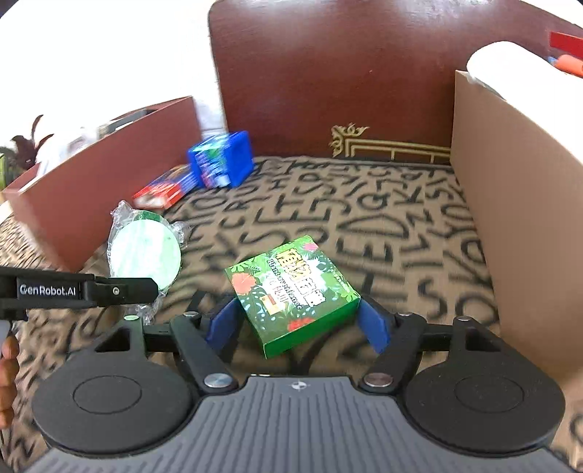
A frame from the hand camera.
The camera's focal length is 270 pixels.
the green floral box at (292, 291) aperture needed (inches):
2.0
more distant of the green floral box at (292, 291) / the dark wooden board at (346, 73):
dark wooden board
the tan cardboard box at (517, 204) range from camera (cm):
12.4
